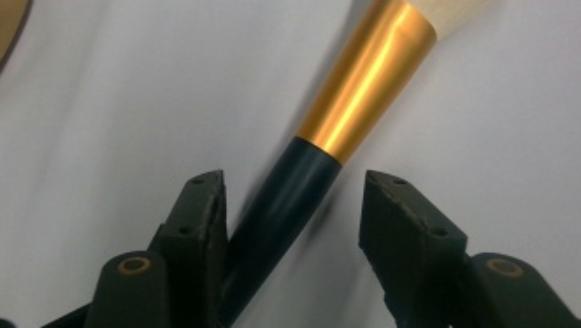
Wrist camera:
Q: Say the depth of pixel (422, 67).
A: 125 mm.
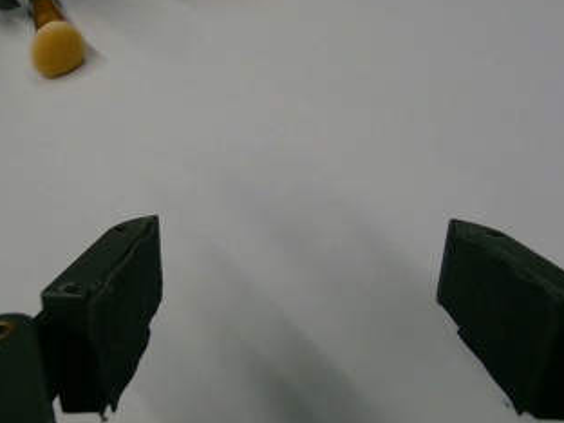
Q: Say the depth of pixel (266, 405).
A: 133 mm.
